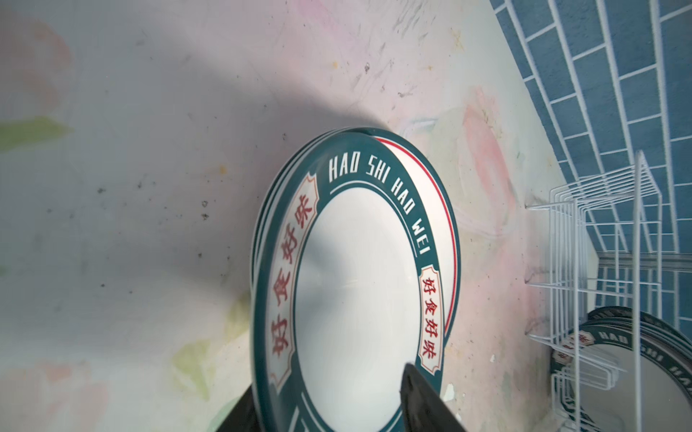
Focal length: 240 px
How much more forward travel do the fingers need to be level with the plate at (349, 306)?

0.057 m ahead.

